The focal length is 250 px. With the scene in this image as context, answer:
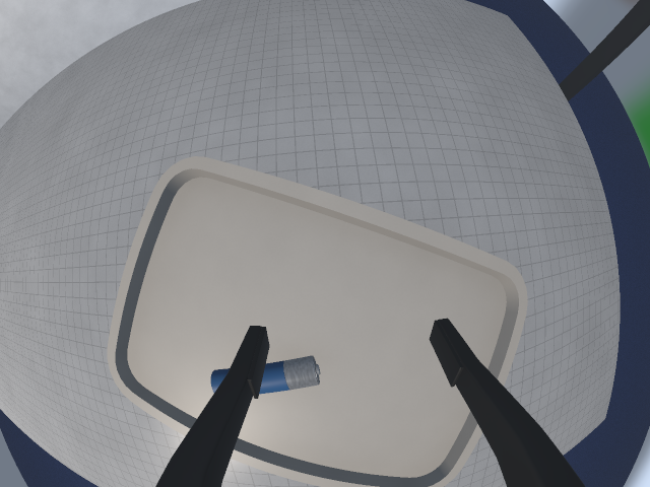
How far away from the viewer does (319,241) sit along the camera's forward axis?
0.123m

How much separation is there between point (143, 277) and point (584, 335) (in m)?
0.312

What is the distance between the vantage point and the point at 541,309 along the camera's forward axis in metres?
0.120

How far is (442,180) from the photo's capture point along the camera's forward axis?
13.3 centimetres

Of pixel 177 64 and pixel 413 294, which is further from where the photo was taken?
pixel 177 64

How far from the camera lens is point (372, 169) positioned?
13.3cm

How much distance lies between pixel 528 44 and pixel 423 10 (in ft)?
0.501

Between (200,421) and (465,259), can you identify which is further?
(465,259)

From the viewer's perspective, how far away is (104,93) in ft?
0.487

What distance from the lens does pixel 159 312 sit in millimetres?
116

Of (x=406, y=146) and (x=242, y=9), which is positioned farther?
(x=242, y=9)

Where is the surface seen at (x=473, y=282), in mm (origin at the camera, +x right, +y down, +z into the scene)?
(80, 21, 120)

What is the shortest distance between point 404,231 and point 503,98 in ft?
0.525

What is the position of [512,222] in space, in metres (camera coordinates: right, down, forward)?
(0.118, -0.013, 0.130)

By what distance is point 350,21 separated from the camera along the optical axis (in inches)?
6.24

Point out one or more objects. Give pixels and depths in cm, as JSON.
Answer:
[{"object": "battery", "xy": [280, 375], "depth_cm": 9.9}, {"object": "tray", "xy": [320, 304], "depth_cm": 11.8}]

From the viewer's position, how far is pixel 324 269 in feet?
0.397

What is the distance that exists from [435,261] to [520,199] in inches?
3.28
